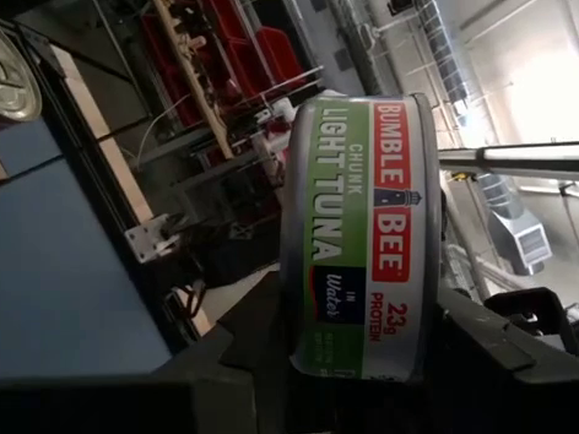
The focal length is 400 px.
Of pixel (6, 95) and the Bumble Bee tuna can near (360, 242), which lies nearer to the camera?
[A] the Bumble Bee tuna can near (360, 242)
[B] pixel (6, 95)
A
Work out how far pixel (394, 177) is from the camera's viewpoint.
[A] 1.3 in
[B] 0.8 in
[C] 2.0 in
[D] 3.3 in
D
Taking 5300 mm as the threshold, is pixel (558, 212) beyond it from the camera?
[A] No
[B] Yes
A
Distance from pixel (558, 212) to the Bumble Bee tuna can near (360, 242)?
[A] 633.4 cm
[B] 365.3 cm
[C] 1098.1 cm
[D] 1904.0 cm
B
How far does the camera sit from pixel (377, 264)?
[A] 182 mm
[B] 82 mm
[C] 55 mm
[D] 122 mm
B
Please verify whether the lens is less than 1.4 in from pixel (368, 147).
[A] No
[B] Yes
A
